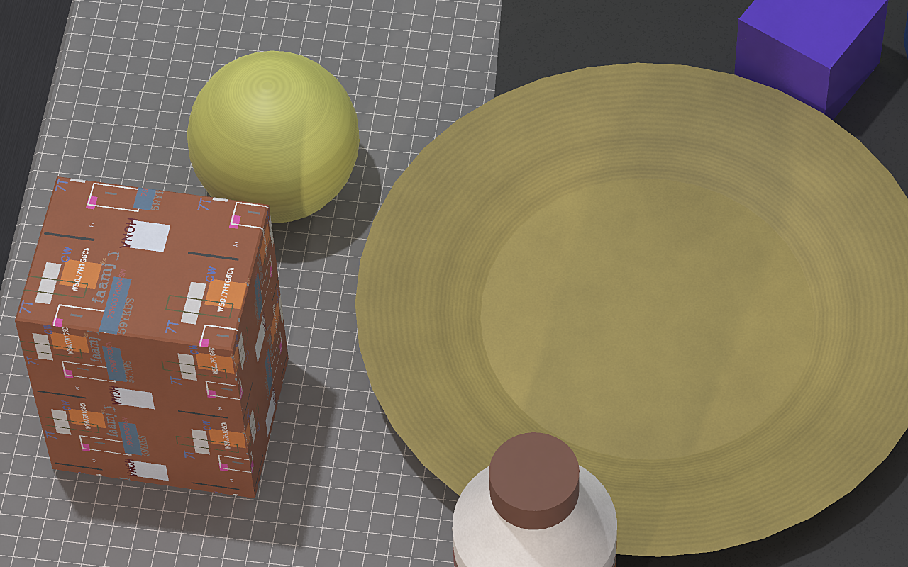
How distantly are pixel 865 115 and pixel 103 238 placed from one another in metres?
0.329

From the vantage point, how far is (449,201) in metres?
1.301

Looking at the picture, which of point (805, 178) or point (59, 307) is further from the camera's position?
point (805, 178)

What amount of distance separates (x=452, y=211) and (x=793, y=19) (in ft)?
0.503

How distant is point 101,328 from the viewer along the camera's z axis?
116.4 centimetres

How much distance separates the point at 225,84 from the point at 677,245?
0.186 metres

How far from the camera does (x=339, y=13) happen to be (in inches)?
53.95

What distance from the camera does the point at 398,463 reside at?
4.115 feet

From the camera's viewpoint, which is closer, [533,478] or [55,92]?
[533,478]

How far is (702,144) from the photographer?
4.316 feet

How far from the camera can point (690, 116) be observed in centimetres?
132.0

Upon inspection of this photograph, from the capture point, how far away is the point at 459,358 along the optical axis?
1267mm

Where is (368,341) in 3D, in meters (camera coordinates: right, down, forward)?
(-0.032, 0.022, 1.262)

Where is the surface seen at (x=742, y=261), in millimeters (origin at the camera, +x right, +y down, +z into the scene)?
(111, -8, 1292)

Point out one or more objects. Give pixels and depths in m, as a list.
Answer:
- plate (648, 299): 1.284 m
- ball (274, 134): 1.263 m

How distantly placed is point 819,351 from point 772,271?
0.040 m

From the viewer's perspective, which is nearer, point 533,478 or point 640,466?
point 533,478

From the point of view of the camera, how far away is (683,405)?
1258 mm
